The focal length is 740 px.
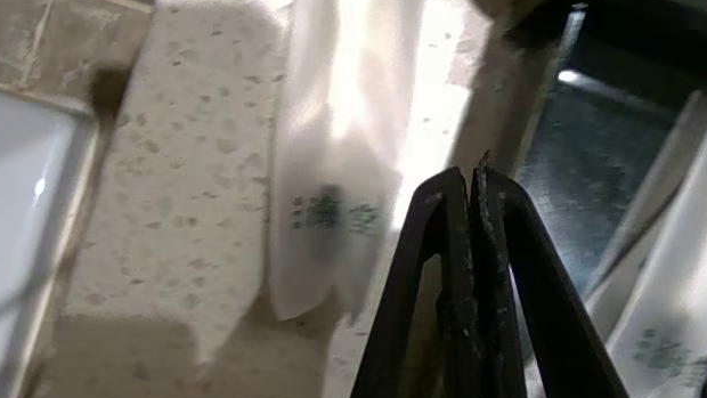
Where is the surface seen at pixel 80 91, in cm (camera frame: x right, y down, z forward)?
(-17.4, -6.8, 49.2)

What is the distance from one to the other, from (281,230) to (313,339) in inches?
1.46

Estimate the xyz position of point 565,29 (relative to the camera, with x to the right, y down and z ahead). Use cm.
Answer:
(5.7, -4.6, 19.8)

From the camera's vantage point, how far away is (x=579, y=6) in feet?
0.602

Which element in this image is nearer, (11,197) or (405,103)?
(405,103)

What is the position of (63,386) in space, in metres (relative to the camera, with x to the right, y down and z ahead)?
(-0.085, 0.055, 0.221)

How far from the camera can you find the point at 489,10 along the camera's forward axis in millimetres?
230

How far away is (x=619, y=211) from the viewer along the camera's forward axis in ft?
0.708

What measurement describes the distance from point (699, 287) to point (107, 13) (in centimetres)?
42.5

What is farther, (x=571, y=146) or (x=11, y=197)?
(x=11, y=197)

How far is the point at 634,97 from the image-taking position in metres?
0.216

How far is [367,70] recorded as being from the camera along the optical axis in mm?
216

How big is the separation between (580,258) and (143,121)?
0.444ft

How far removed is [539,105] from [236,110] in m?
0.089

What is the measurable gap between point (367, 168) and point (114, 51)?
336 mm

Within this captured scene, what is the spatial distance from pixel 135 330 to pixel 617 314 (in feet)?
0.460

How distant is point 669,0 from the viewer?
0.170 meters

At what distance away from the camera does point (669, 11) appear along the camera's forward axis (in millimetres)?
176

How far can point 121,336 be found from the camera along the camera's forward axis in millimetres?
222

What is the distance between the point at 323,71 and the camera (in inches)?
8.53
